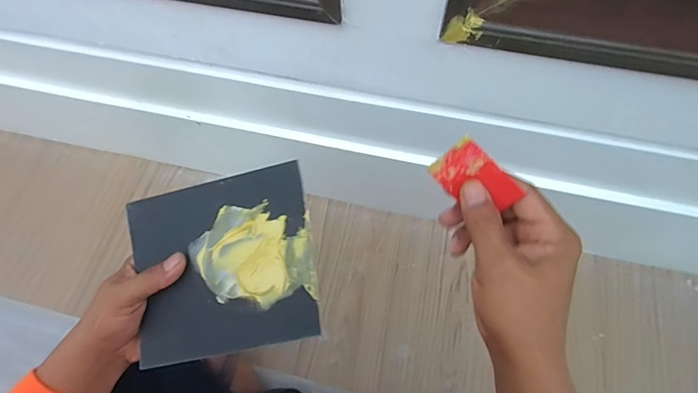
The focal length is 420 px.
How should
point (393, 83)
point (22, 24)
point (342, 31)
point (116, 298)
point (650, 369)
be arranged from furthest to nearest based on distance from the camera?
1. point (650, 369)
2. point (22, 24)
3. point (393, 83)
4. point (342, 31)
5. point (116, 298)

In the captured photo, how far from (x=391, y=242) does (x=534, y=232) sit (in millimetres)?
449

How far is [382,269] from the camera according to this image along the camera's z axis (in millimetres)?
711

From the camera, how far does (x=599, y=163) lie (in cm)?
60.8

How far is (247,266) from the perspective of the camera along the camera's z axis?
367mm

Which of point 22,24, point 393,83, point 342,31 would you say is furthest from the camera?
point 22,24

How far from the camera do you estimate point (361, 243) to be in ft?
2.385

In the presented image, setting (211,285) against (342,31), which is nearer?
(211,285)

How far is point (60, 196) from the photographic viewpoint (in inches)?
30.87

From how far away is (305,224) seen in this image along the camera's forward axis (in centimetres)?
36.7

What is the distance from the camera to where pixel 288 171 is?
1.227 feet

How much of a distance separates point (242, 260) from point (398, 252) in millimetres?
399

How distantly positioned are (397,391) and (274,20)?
533 mm

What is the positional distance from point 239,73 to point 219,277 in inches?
11.25

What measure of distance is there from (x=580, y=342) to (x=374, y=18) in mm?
582

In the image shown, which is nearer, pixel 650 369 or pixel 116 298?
pixel 116 298

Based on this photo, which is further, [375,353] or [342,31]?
[375,353]

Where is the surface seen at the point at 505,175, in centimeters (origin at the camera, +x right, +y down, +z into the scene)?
(10.9, -1.5, 29.2)

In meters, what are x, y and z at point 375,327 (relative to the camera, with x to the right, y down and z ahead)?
(0.043, 0.210, 0.673)

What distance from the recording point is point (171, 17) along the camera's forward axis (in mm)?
475

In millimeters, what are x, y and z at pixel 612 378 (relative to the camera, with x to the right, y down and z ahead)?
(397, 274, 633)

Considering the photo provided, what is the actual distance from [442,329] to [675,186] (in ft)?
1.226

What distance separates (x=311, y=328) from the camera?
0.347m
